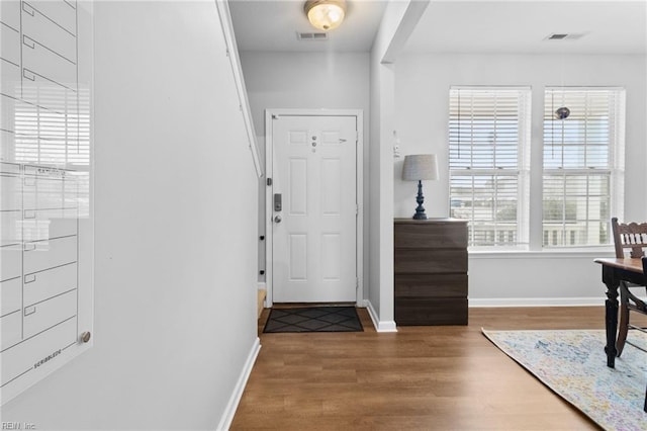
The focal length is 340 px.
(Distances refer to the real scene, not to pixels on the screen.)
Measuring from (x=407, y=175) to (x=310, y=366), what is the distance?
203 centimetres

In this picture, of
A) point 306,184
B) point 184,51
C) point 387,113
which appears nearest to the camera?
point 184,51

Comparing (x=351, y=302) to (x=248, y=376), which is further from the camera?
(x=351, y=302)

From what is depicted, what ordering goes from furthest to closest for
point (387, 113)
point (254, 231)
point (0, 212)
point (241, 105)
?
point (387, 113)
point (254, 231)
point (241, 105)
point (0, 212)

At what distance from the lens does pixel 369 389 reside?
2.02 m

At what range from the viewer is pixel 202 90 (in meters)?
1.34

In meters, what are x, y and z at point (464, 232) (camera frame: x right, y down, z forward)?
(1.31, 0.15, 3.11)

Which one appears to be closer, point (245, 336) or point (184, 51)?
point (184, 51)

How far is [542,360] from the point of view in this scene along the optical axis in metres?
2.37

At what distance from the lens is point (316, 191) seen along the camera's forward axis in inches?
145

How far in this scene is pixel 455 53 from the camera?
3623mm

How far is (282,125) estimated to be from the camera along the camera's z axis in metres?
3.66

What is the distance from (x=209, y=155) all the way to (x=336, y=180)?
2.36m

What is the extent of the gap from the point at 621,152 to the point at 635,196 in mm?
515

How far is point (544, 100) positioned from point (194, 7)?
12.5ft

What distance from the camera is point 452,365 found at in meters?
2.31

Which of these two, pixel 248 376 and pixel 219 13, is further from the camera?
pixel 248 376

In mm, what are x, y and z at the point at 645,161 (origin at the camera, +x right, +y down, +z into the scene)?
(3558, -598, 3705)

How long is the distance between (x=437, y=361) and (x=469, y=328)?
0.83 metres

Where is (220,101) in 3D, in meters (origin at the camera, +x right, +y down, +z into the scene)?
(-0.48, -0.53, 1.57)

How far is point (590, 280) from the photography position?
12.1 feet

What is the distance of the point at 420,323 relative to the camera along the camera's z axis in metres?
3.07

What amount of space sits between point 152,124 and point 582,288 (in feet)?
14.7
